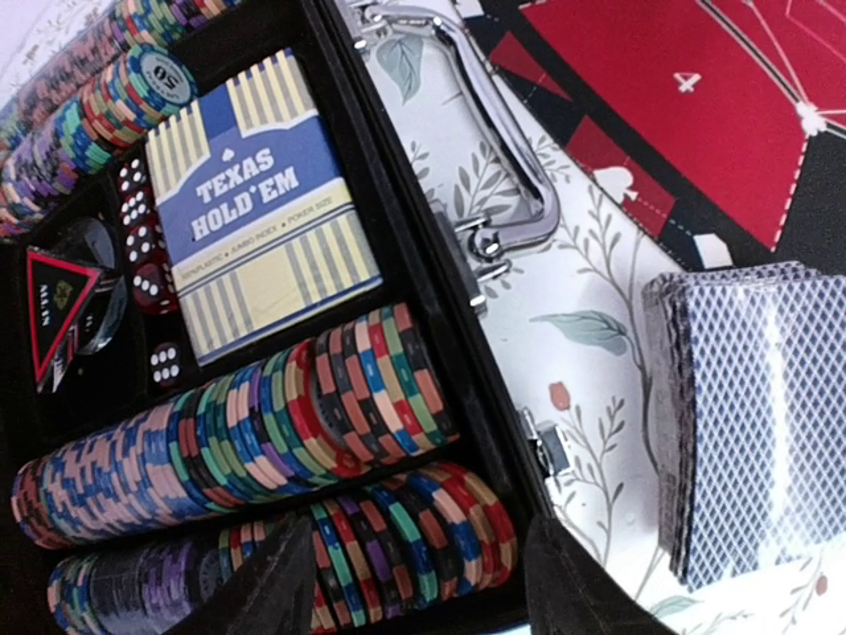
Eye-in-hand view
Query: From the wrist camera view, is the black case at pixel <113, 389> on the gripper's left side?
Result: yes
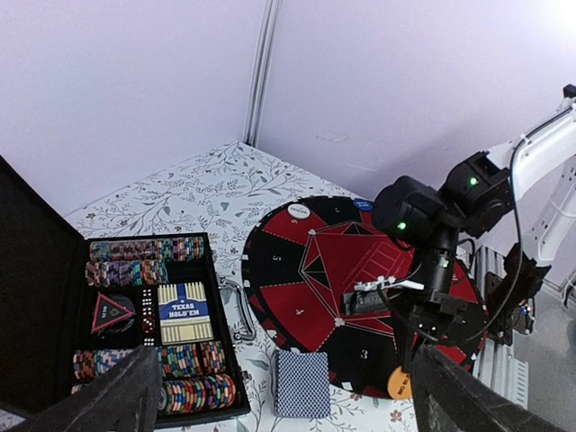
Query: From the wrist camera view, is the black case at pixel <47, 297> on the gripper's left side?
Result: yes
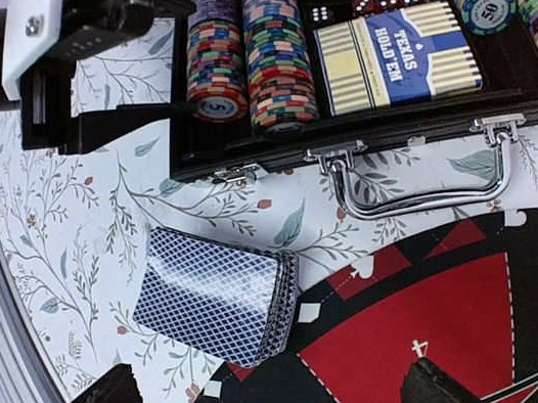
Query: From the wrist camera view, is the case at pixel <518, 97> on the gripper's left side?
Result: no
